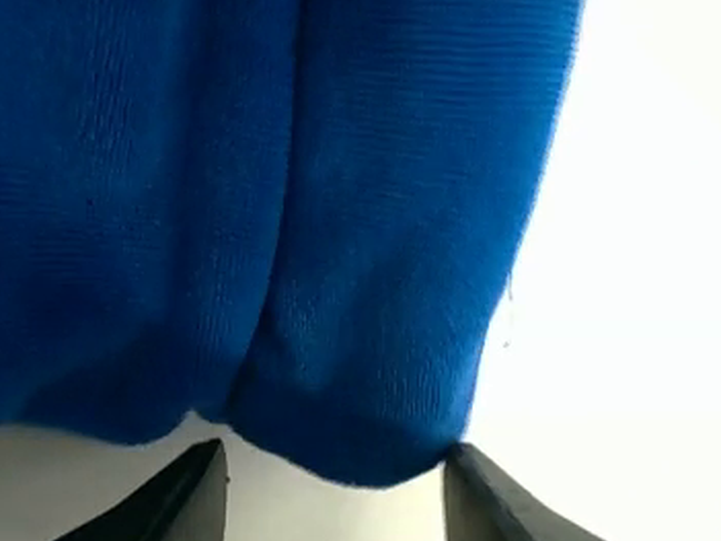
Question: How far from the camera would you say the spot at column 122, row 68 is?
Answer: About 11.8 cm.

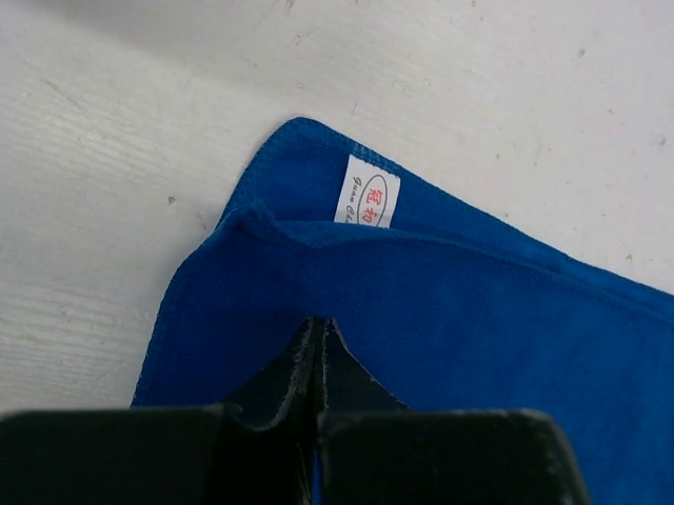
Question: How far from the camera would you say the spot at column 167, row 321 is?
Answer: About 14.8 cm.

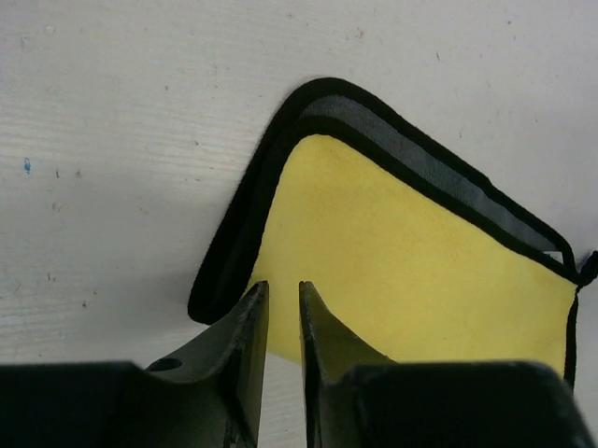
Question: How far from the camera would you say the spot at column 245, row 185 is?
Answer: About 18.7 cm.

